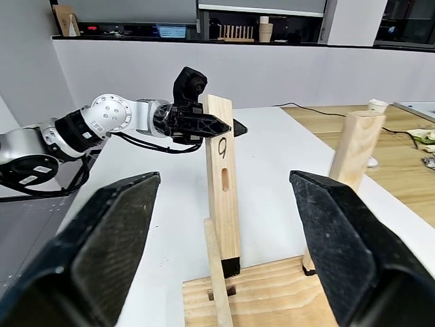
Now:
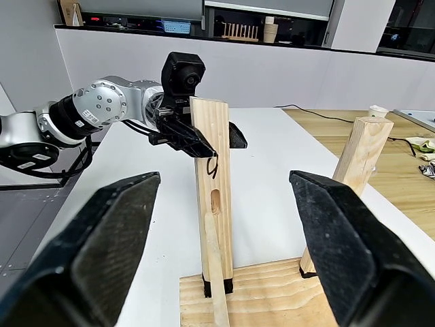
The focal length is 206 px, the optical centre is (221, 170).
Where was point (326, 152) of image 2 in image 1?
[327, 148]
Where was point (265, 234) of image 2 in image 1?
[267, 233]
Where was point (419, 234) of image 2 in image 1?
[424, 227]
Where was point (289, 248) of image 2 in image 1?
[292, 247]
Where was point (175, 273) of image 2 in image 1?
[178, 277]
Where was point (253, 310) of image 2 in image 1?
[257, 311]
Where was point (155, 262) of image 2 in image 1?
[158, 267]
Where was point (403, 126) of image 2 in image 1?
[404, 118]
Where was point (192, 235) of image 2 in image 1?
[194, 238]
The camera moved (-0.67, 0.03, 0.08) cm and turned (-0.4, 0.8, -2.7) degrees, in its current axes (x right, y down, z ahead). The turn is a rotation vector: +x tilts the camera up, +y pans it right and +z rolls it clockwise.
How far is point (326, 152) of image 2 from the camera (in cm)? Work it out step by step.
In image 1: (327, 148)
Lens distortion: small
With the camera's turn undone = (327, 148) rotated by (0.4, -0.8, 2.7) degrees = (324, 152)
Parallax in x = 324 - 326 = -2 px, too small to triangulate
Estimated depth: about 64.8 cm
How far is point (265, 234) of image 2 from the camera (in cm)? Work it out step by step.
In image 1: (267, 233)
Lens distortion: small
With the camera's turn undone = (267, 233) rotated by (0.4, -0.8, 2.7) degrees = (261, 233)
Parallax in x = 261 - 265 = -4 px, too small to triangulate
Estimated depth: about 37.5 cm
